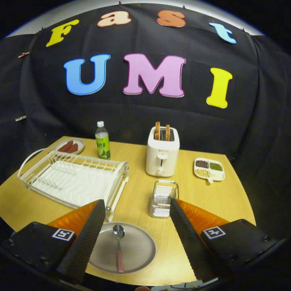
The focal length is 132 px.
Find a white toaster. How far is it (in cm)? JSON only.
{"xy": [162, 152], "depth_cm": 45.9}
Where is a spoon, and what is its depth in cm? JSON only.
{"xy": [118, 247], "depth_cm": 25.4}
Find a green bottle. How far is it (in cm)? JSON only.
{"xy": [102, 141], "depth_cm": 55.5}
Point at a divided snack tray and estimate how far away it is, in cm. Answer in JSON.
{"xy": [209, 168], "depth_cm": 53.2}
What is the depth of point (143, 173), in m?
0.537
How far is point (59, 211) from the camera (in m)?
0.338
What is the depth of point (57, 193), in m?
0.407
